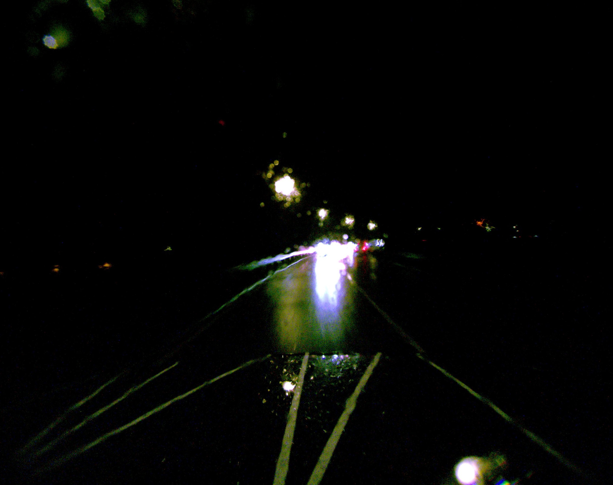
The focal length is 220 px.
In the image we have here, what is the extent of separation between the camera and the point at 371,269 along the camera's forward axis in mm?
13307

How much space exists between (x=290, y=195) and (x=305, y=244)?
36.4m

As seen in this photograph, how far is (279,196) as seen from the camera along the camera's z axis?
18.7 metres

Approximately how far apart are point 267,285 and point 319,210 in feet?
120

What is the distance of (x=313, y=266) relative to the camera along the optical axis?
16.2 metres

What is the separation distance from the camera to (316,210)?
43.9 m

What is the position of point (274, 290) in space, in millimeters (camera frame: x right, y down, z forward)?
(-1207, 1678, 7854)

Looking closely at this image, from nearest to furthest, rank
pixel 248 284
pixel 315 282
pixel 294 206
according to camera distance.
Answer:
pixel 248 284 < pixel 315 282 < pixel 294 206

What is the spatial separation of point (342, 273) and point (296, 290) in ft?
15.8

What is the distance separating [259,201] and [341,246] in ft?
95.1

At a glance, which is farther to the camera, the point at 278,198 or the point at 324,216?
the point at 324,216

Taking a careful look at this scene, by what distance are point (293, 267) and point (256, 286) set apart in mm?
6906

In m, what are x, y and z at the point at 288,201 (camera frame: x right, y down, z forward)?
(-1.92, -4.23, 21.26)

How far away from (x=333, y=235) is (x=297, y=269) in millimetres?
50944

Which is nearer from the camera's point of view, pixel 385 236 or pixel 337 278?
pixel 337 278

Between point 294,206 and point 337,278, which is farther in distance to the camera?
point 294,206

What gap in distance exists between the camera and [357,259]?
27.1 metres

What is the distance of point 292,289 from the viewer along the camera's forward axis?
26.6 ft

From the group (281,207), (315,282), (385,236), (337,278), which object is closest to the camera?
(315,282)

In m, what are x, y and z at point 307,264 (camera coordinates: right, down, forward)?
(-0.05, 1.58, 17.67)

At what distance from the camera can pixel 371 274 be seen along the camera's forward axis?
11368mm

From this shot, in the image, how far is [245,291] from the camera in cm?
750

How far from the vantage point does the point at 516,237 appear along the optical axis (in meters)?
12.7
